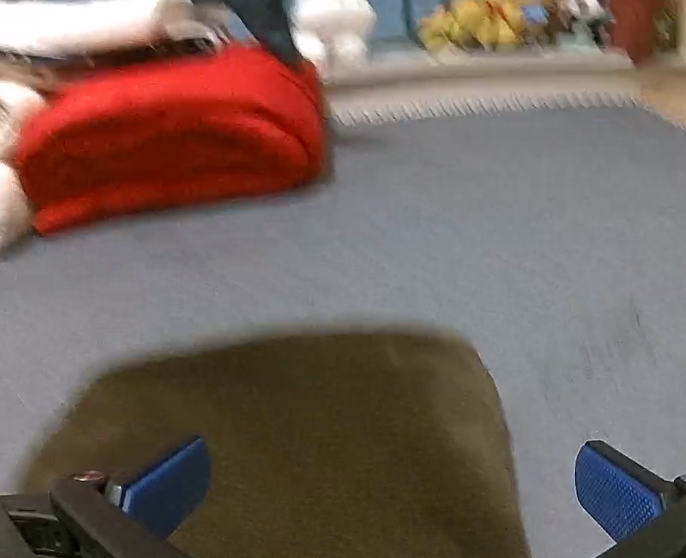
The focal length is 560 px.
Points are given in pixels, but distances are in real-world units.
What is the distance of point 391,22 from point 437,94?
70.2 cm

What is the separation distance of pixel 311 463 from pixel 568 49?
1.47m

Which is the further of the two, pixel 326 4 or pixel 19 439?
pixel 326 4

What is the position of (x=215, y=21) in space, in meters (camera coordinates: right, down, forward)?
(-0.277, -0.544, 1.096)

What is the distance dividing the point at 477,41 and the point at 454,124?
0.40 meters

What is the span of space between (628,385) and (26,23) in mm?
1236

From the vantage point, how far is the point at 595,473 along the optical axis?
4.40 inches

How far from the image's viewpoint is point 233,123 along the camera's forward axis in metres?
0.91

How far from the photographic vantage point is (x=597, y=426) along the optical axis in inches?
15.37

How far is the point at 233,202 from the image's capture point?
1.02 m

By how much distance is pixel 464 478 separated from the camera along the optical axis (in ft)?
1.00

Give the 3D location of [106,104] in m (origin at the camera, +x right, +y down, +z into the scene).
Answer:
(-0.415, -0.305, 0.900)

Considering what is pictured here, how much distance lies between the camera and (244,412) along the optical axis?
373 millimetres

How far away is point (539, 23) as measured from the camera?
1.44 m

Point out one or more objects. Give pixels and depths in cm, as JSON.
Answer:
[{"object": "red garment", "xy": [171, 142], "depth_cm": 93.2}]

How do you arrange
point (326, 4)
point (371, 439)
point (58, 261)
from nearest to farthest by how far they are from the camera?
point (371, 439), point (58, 261), point (326, 4)

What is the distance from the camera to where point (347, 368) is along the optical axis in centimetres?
38.2

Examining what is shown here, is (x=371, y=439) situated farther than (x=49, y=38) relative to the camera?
No
